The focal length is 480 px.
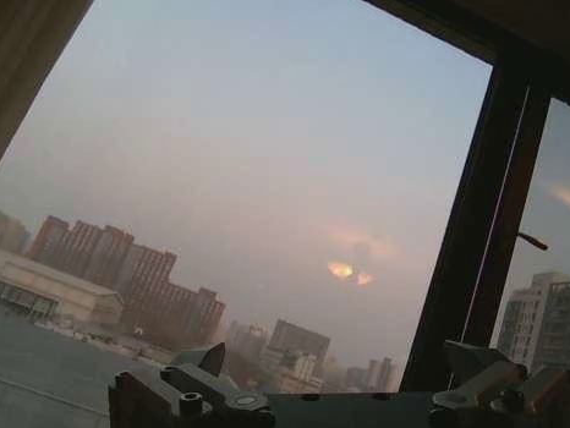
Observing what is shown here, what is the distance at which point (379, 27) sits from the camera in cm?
97.8

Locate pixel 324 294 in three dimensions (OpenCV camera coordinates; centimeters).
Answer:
(7.2, 14.5, 86.4)

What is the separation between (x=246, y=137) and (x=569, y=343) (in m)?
0.727

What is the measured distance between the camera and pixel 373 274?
88.3 centimetres

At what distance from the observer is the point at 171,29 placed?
36.28 inches

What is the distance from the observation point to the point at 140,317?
0.817 meters

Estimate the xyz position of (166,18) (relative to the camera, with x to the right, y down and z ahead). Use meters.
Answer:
(-0.217, -0.359, 0.925)

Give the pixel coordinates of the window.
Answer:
[285, 186]

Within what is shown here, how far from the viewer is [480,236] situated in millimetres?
911

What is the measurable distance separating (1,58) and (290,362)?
740 mm

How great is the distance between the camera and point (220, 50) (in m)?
0.925

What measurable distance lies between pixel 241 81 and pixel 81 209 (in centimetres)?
36.5

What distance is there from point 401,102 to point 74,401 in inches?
32.77

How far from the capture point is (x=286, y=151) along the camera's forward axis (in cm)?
90.4

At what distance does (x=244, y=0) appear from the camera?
951 mm
